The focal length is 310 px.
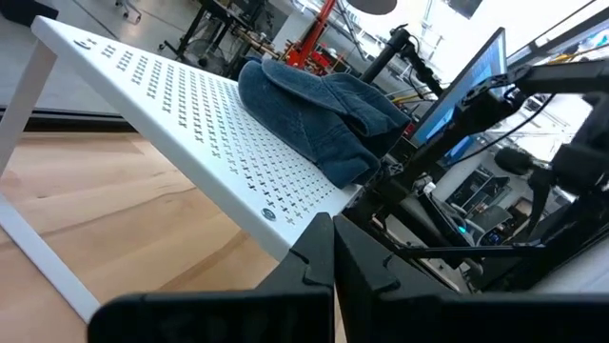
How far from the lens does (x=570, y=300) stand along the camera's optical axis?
36 mm

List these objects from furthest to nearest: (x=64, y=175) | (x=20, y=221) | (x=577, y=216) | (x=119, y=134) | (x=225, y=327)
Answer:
1. (x=577, y=216)
2. (x=119, y=134)
3. (x=64, y=175)
4. (x=20, y=221)
5. (x=225, y=327)

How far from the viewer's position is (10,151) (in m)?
0.24

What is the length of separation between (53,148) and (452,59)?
4147 mm

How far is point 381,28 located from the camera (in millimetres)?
3980

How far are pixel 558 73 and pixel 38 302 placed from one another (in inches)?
27.78

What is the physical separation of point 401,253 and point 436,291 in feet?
2.27

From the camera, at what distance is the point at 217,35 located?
3471mm

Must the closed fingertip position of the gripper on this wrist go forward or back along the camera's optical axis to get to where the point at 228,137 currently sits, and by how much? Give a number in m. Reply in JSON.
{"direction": "forward", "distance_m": 0.132}

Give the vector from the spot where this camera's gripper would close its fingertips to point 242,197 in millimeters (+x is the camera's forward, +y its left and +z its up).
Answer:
(66, 47, 6)

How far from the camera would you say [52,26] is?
199 millimetres

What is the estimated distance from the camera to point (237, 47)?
3.60m

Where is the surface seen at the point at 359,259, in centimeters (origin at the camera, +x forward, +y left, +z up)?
(7.3, -1.2, -2.0)

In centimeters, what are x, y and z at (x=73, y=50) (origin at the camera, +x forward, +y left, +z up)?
(19.7, 15.1, 8.1)

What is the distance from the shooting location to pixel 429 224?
0.98m

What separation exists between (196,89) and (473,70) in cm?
87.4

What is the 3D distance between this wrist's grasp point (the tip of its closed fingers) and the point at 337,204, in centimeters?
16.4

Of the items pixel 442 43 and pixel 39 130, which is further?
pixel 442 43

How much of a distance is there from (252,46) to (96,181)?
3.53m

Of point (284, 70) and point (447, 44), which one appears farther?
point (447, 44)

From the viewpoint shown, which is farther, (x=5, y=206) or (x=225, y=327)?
(x=5, y=206)

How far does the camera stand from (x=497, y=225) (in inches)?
123.95

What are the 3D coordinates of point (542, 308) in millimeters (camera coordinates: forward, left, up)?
(35, -27, -15)

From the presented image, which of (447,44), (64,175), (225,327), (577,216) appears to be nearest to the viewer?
(225,327)

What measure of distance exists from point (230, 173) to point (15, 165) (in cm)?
24.6

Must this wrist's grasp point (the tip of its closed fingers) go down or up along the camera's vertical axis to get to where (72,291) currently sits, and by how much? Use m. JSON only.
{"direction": "down", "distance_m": 0.070}

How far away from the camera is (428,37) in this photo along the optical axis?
12.249 ft
